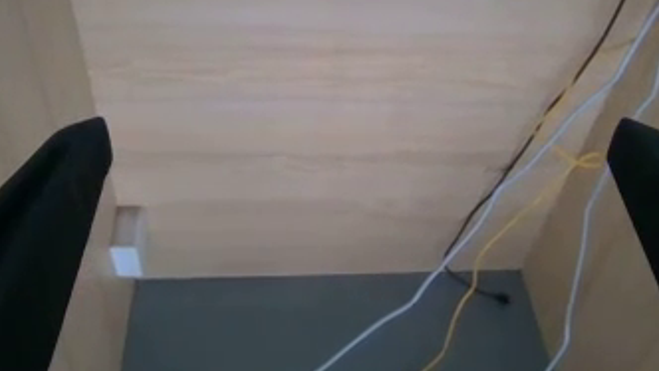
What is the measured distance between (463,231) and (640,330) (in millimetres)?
323

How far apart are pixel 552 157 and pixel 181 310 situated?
2.143ft

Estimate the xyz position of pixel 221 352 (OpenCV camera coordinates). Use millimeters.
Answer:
(-177, 274, 1065)

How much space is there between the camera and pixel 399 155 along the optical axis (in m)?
0.965

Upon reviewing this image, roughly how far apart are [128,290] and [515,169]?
2.134 feet

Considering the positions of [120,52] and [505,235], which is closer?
[120,52]

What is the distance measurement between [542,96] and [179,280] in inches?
26.32

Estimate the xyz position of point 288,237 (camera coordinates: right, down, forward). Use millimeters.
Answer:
(-67, 88, 1079)

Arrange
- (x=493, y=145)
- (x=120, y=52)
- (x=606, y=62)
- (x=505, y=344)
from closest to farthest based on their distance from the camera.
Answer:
(x=120, y=52) → (x=606, y=62) → (x=493, y=145) → (x=505, y=344)

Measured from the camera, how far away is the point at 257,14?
758 millimetres

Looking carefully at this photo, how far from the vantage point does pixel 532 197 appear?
3.469ft

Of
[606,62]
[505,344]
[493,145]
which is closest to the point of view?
[606,62]

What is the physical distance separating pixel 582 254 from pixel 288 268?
0.481 metres

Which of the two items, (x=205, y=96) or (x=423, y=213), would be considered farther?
(x=423, y=213)

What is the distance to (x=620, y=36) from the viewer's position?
825mm

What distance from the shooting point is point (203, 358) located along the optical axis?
1.059 metres

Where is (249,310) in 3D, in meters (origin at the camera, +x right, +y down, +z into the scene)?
(-0.137, 0.216, 1.115)

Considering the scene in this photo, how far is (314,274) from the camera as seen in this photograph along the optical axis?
116.3cm

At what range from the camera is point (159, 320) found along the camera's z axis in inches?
42.93

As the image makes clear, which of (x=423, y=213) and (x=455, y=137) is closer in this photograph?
(x=455, y=137)

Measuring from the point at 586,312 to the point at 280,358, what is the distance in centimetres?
48.5

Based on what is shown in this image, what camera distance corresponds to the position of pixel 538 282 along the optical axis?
1.141 metres

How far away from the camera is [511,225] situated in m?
1.107
